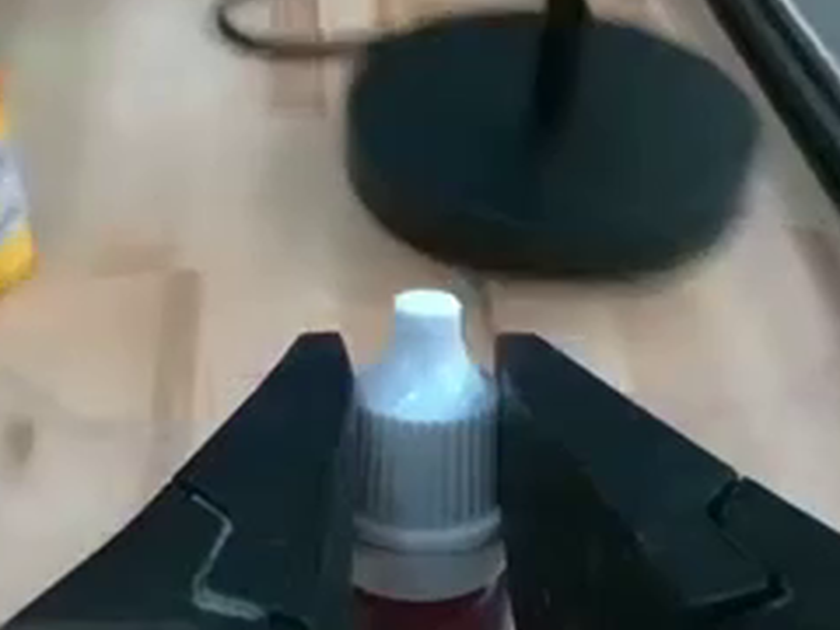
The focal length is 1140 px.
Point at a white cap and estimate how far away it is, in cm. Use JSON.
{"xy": [428, 523], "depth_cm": 9.9}
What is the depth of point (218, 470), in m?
0.077
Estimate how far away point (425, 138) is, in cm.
40.1
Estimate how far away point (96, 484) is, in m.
0.313
